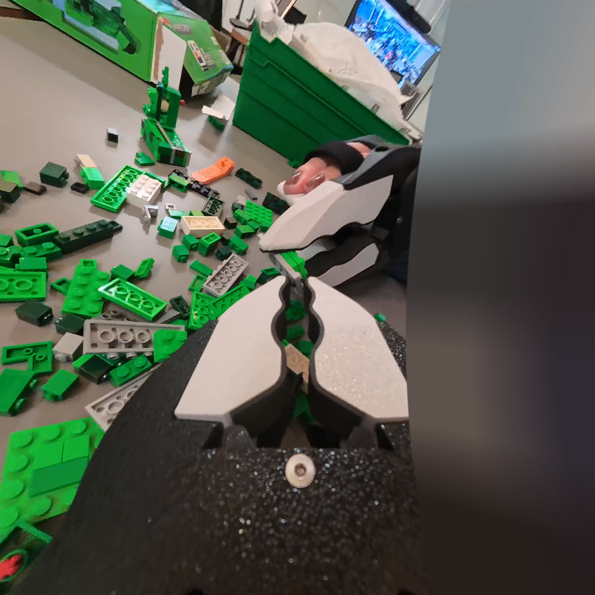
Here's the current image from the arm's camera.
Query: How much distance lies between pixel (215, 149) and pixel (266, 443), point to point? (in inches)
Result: 13.8 inches
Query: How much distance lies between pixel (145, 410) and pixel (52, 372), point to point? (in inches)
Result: 3.5 inches
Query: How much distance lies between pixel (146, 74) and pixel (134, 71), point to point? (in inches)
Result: 0.6 inches
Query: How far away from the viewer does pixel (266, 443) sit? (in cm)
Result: 14.2 centimeters
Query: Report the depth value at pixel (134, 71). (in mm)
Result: 340 millimeters
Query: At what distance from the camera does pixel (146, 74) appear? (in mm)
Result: 343 millimeters
